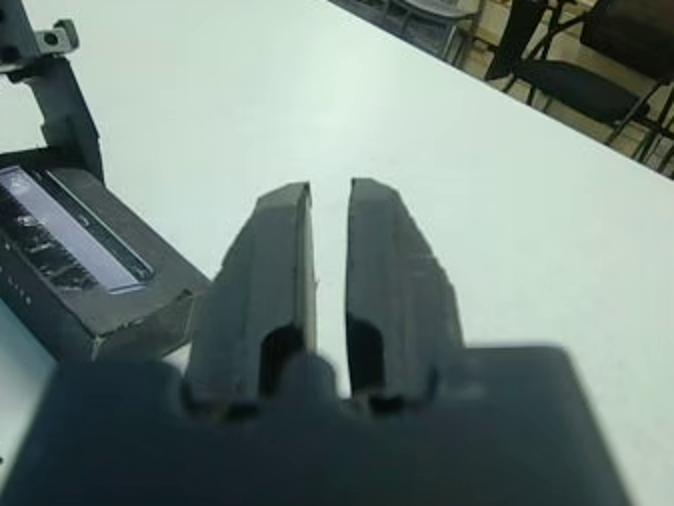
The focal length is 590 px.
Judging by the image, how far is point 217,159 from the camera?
1.181 ft

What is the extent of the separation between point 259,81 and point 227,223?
208mm

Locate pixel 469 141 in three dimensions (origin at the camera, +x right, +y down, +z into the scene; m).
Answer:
(0.114, -0.097, 0.511)

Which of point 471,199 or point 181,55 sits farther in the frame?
point 181,55

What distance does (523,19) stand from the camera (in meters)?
2.150

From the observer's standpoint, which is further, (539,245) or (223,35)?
(223,35)

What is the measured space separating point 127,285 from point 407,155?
27.8 centimetres

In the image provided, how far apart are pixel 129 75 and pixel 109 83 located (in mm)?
25

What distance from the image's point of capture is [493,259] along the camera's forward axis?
0.363 metres

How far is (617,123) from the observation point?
203.2cm

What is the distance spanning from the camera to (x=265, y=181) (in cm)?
35.7

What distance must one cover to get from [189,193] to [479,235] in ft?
0.602

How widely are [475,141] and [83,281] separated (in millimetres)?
383

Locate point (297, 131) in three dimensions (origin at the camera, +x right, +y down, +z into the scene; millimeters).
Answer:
(-29, -89, 427)

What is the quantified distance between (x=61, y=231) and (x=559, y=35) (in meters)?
2.642

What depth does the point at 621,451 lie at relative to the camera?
0.266 m

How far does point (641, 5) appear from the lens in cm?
224.3

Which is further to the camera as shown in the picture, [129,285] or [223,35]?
[223,35]

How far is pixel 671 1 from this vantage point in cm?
218.1

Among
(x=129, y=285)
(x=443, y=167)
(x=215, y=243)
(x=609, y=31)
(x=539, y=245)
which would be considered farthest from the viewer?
(x=609, y=31)

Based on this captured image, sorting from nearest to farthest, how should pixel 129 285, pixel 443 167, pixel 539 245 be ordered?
pixel 129 285
pixel 539 245
pixel 443 167

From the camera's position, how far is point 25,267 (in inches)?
8.39

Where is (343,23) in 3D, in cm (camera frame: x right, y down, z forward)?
(0.7, -27.4, 69.4)
